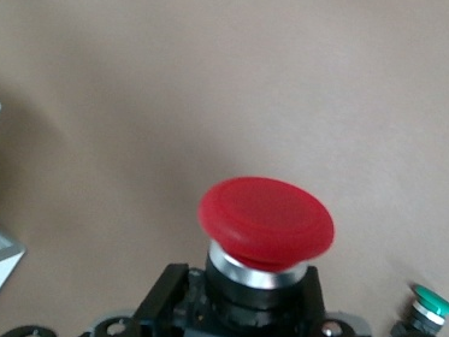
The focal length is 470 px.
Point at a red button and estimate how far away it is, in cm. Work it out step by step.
Location: (272, 225)
Opposite edges: (209, 190), (319, 253)
Apparent size = sqrt((319 - 209)**2 + (253 - 190)**2) = 127 px
Actual size ~ 3.6 cm
Distance = focal length * actual size / apparent size = 470 * 3.6 / 127 = 13.3 cm
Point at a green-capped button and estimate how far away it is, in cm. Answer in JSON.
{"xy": [430, 300], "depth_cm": 40.0}
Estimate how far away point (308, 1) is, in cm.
44.3
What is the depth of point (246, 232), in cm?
12.3
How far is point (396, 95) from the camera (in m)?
0.435
